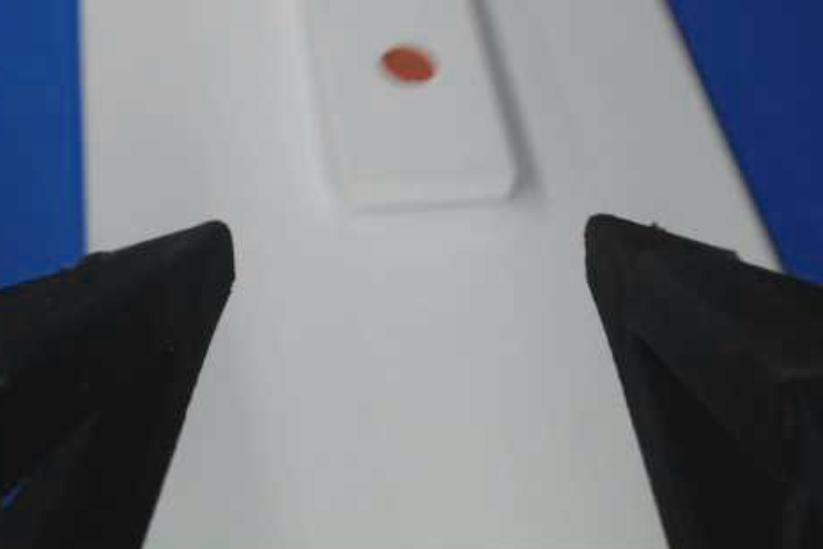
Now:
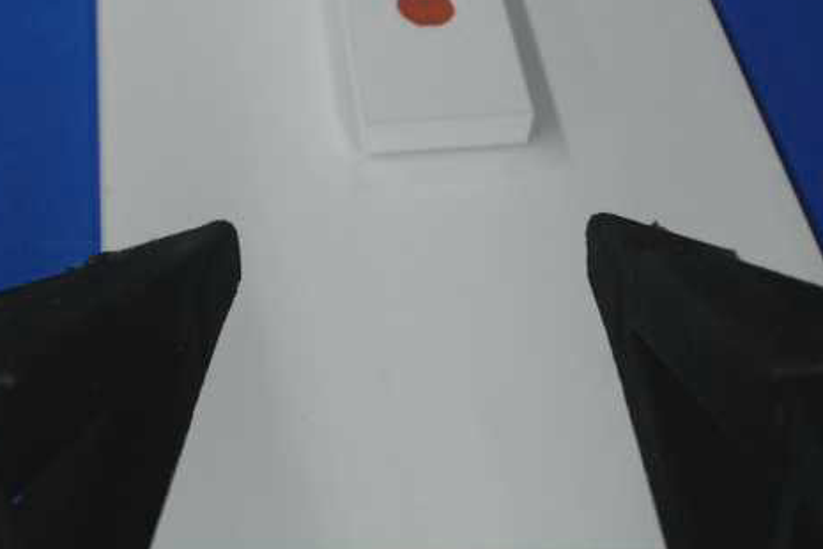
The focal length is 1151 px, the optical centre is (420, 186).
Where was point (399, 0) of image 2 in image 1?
[382, 57]
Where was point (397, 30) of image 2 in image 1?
[380, 87]
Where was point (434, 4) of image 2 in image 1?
[418, 61]
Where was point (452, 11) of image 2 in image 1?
[435, 68]
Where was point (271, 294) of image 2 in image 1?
[254, 353]
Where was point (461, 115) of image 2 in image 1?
[443, 173]
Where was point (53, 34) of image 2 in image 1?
[36, 86]
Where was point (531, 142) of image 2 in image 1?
[513, 199]
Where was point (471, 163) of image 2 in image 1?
[453, 220]
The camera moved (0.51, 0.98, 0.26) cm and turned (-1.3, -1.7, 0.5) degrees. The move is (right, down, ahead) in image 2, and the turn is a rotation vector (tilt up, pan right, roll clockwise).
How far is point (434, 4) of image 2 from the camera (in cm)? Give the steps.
Same point in image 1: (418, 61)
Lens distortion: small
With the camera's turn undone = (418, 61) rotated by (1.3, 1.7, -0.5) degrees = (451, 34)
Parallax in y = 34 − 4 = 30 px
Pixels from centre = 34 − 186 = -152 px
Depth = (focal length × move down − pixels from centre × move ahead) / parallax = (1151 × 0.98 − (-152) × 0.26) / 30 = (1127.98 − (-39.52)) / 30 = 1167.5 / 30 = 38.9 cm
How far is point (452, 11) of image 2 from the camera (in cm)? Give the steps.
Same point in image 1: (435, 68)
Lens distortion: small
With the camera's turn undone = (435, 68) rotated by (1.3, 1.7, -0.5) degrees = (468, 41)
Parallax in y = 41 − 11 = 30 px
Pixels from centre = 41 − 186 = -145 px
Depth = (focal length × move down − pixels from centre × move ahead) / parallax = (1151 × 0.98 − (-145) × 0.26) / 30 = (1127.98 − (-37.7)) / 30 = 1165.68 / 30 = 38.9 cm
